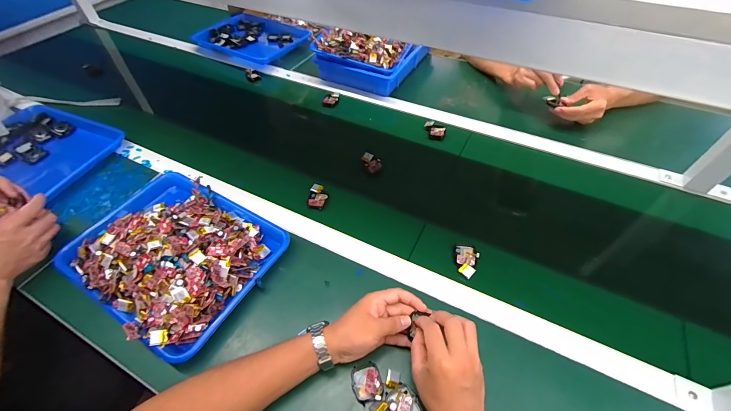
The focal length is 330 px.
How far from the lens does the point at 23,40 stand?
4.742 ft

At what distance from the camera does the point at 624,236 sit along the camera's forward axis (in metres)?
0.803

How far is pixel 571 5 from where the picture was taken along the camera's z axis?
0.219 m

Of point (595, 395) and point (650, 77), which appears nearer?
point (650, 77)

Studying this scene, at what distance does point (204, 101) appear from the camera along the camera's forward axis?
1761 millimetres

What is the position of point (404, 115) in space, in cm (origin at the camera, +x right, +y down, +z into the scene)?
(9.7, -22.1, 80.0)

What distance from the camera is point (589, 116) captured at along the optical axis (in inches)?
28.28

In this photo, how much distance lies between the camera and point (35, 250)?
0.520m

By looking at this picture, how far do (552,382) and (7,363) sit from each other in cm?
84.3

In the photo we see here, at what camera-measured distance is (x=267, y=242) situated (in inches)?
22.24

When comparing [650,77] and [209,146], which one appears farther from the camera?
[209,146]

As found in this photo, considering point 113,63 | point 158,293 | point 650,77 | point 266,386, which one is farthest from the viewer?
point 113,63

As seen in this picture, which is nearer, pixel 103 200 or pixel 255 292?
pixel 255 292

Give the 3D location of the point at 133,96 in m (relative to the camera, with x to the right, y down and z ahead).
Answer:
(-1.004, -0.471, 1.405)

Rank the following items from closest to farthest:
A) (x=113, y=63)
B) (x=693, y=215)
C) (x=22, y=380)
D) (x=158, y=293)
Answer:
(x=158, y=293), (x=22, y=380), (x=693, y=215), (x=113, y=63)

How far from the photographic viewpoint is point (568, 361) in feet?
1.465

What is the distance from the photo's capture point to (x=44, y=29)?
4.767 ft

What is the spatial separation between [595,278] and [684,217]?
0.265 m

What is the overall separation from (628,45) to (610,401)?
0.433 metres

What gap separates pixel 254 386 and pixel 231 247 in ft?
0.728

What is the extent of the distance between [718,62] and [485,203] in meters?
0.899

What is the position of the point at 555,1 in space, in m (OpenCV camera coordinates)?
(0.130, -0.140, 0.223)

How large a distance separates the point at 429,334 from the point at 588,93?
2.204ft
